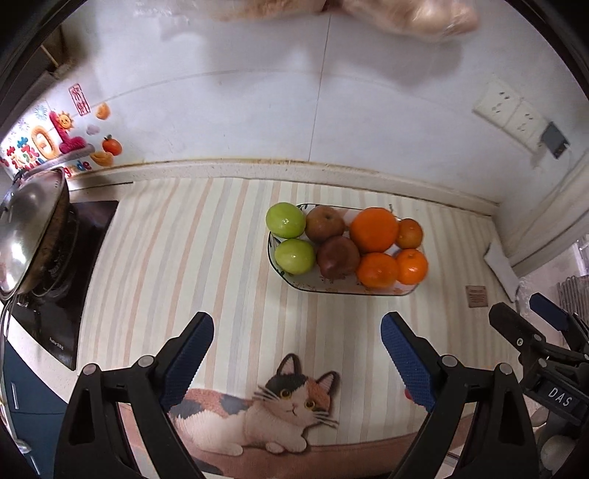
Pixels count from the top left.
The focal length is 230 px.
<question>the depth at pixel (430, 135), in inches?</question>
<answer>12.6 inches</answer>
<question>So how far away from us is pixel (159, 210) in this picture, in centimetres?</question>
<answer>40.3 centimetres</answer>
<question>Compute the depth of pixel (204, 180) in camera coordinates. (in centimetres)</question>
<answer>44.2 centimetres</answer>
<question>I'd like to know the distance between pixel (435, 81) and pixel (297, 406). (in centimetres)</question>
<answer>53.0 centimetres</answer>
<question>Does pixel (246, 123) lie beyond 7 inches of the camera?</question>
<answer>yes</answer>
